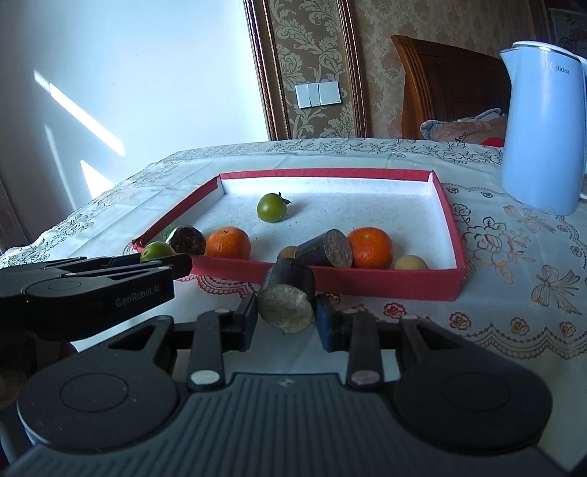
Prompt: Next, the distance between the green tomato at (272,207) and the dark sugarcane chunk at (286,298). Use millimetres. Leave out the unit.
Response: 193

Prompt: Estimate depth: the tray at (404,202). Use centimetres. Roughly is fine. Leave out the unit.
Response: 31

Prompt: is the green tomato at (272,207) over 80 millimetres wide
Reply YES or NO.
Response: NO

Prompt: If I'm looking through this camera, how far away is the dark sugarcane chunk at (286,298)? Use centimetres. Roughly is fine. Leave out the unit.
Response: 13

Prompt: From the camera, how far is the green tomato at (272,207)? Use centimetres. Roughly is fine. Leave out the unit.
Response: 31

